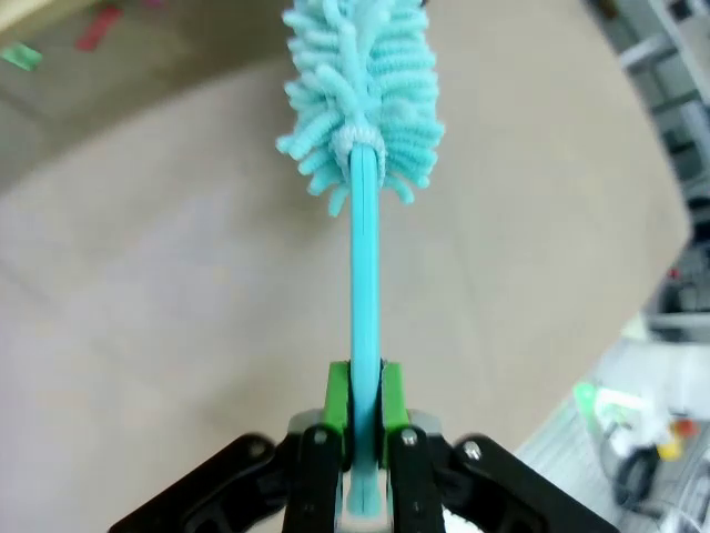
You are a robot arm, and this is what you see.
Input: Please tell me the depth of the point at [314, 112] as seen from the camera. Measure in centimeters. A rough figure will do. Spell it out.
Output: fourteen centimetres
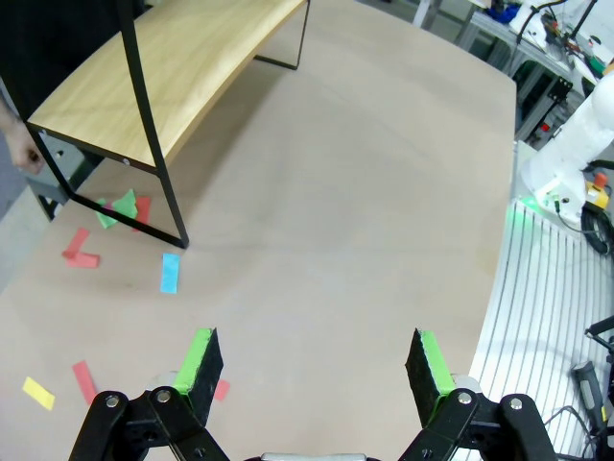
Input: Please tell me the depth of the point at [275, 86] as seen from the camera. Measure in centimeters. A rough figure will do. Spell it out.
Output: fifty-eight centimetres
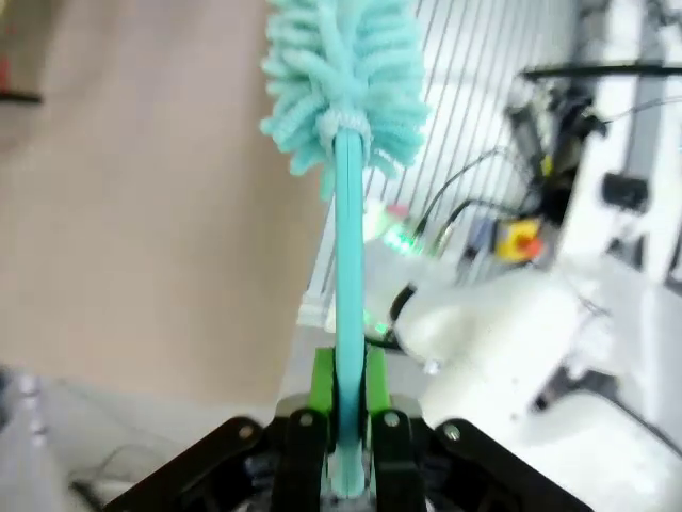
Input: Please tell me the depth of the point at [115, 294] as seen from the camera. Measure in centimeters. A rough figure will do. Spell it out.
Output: forty-four centimetres
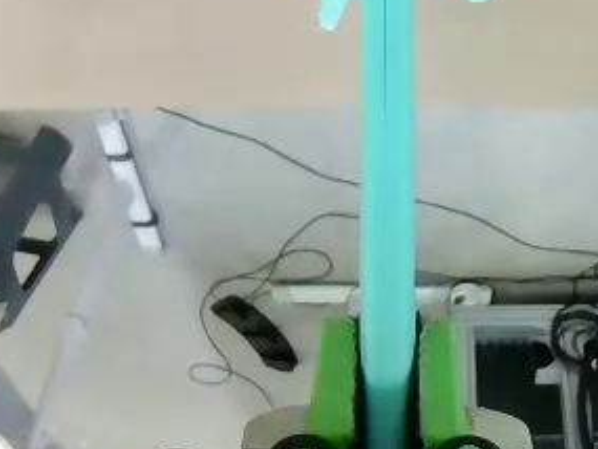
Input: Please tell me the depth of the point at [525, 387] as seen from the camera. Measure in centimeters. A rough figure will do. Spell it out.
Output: one hundred eighty-six centimetres
